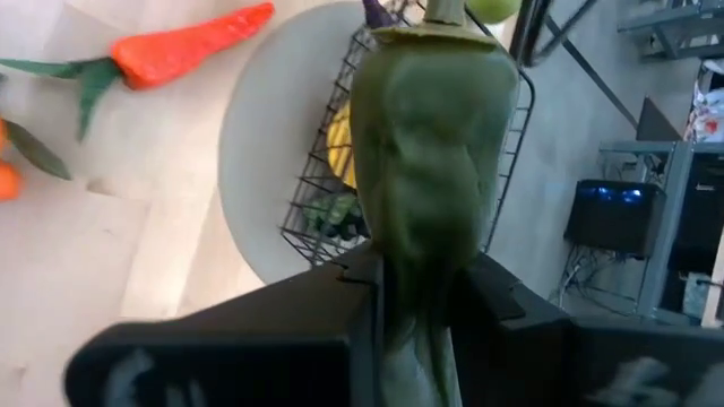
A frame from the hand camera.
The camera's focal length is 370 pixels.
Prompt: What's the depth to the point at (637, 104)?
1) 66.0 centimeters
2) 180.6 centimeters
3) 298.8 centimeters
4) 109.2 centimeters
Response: 3

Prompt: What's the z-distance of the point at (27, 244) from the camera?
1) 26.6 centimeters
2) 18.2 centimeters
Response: 1

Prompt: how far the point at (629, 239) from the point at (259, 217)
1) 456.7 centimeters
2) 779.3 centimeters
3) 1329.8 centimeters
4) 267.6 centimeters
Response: 4

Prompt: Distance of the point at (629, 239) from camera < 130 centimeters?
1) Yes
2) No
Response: 2

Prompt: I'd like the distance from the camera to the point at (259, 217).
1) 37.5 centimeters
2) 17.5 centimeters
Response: 1

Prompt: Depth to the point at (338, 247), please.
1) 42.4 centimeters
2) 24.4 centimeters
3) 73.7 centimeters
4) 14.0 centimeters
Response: 1

